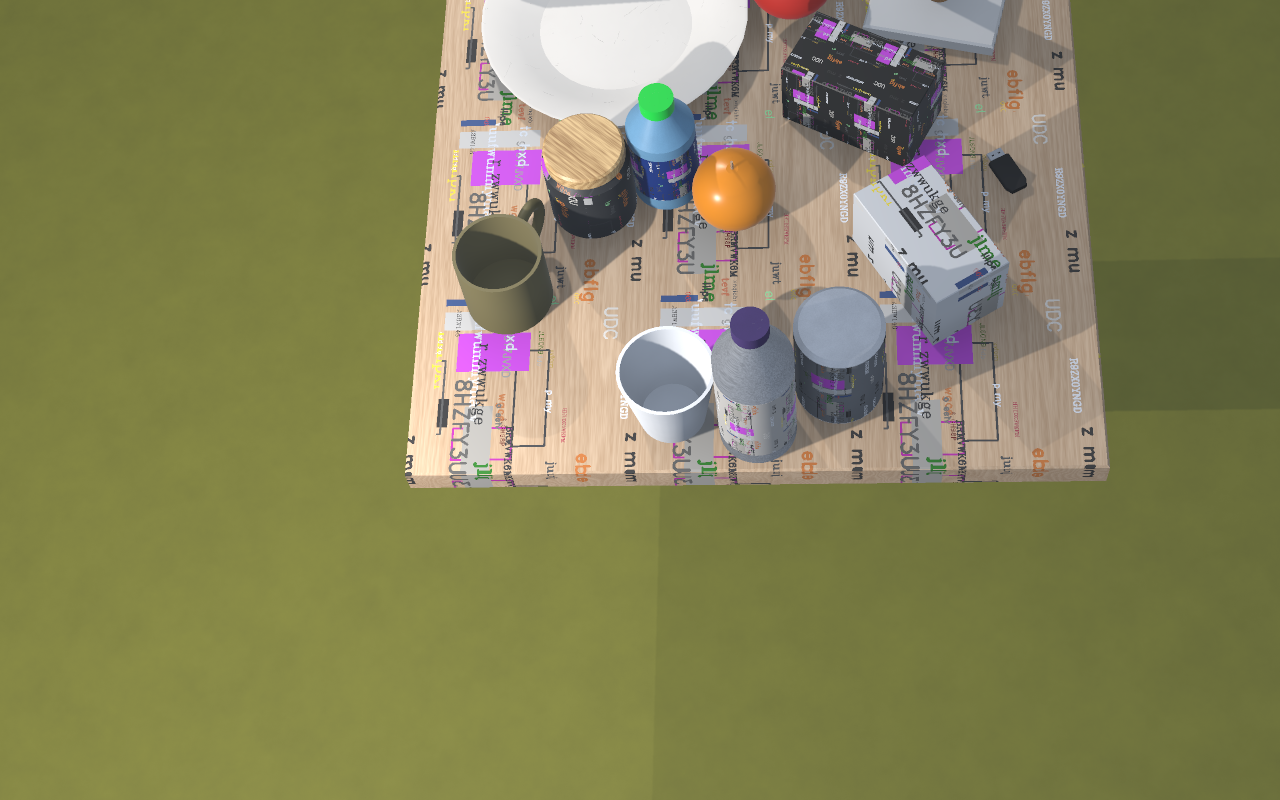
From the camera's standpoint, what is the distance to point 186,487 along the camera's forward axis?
2.495 m

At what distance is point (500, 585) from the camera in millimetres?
2398

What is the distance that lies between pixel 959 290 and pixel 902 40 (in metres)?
0.315

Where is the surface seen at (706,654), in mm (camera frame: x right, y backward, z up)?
(79, -2336, -303)

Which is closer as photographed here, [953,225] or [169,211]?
[953,225]

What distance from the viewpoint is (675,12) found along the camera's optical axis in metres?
1.843

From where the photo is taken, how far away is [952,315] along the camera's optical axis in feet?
5.377

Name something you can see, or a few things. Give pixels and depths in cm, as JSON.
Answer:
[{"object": "jar", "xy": [589, 176], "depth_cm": 166.2}, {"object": "mug", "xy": [504, 265], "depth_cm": 173.7}]

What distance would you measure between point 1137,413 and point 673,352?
3.234 feet

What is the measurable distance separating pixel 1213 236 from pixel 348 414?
113.5 centimetres

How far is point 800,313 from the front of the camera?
1.569 m

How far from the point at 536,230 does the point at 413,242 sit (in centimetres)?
92.9

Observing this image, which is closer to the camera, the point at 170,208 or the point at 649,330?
the point at 649,330

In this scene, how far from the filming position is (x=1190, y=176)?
8.420ft

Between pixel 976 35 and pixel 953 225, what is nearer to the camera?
pixel 953 225

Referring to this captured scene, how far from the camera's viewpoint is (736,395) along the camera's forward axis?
5.013 ft

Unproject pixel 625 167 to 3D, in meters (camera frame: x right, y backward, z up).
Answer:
(-0.012, -1.685, 0.200)

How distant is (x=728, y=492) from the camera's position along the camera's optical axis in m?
2.426
